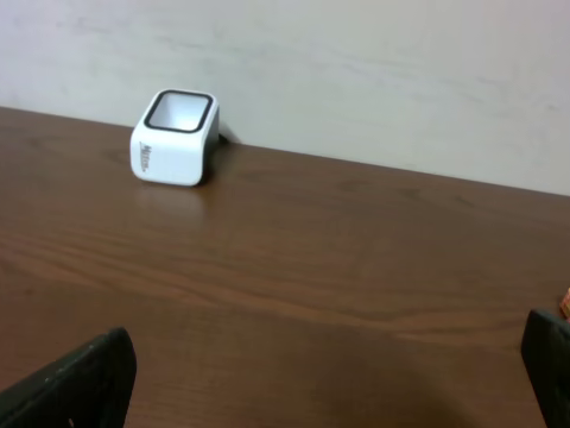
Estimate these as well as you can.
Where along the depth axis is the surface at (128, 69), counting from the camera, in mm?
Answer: The z-distance from the camera to the surface at (128, 69) is 591 millimeters.
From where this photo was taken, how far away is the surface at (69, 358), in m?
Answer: The range from the camera to the surface at (69, 358) is 0.082 meters.
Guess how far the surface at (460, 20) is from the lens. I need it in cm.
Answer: The surface at (460, 20) appears at a camera distance of 48.9 centimeters.
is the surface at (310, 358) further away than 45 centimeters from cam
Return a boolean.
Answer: false
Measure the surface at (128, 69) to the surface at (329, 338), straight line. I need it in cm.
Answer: Between the surface at (128, 69) and the surface at (329, 338), the distance is 50.0 centimeters.
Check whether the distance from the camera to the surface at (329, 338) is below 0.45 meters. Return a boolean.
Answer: true
